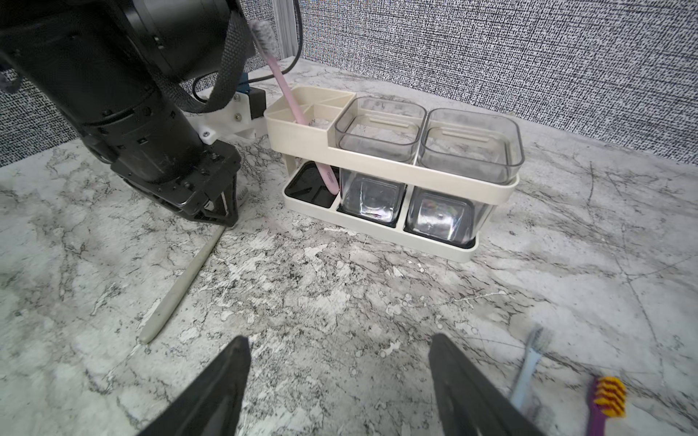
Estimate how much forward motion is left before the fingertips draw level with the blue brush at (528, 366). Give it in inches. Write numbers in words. Two inches.
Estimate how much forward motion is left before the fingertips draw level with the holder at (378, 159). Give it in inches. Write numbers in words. Six inches.
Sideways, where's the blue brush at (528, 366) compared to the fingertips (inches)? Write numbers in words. Right: six inches.
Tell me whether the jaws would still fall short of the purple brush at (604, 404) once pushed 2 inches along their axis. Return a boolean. False
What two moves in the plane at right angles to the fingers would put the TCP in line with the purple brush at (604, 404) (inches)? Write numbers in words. Right: seven inches / down: four inches.
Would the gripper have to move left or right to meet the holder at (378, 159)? Right.
